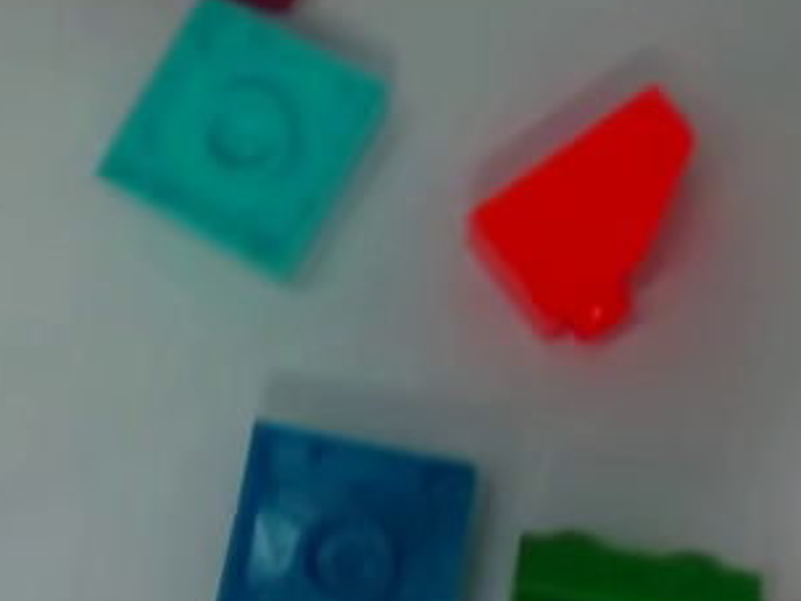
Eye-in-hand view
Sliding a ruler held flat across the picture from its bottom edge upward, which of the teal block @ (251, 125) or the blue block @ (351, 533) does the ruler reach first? the blue block
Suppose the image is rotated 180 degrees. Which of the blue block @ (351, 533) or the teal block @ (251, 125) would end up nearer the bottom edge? the teal block
